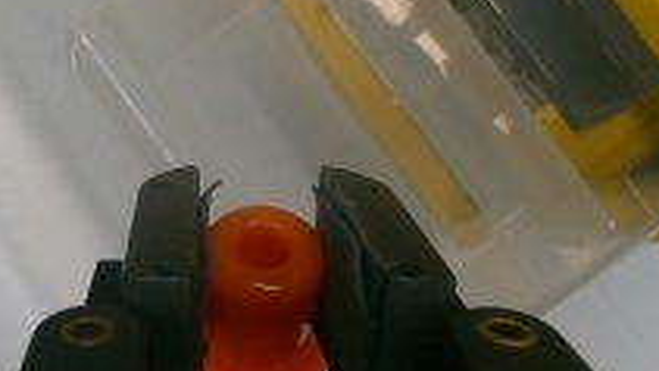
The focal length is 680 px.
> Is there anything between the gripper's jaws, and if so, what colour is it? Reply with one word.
Orange
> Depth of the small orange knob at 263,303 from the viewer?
9.2 centimetres
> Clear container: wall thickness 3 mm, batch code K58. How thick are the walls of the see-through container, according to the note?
3 mm
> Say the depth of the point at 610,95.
25.4 centimetres
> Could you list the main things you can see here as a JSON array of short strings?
["black gripper jaws", "rounded orange object with a hole in its top", "clear plastic container", "yellow and dark grey object", "pale surface"]
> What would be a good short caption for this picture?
Robot gripper near a clear plastic container
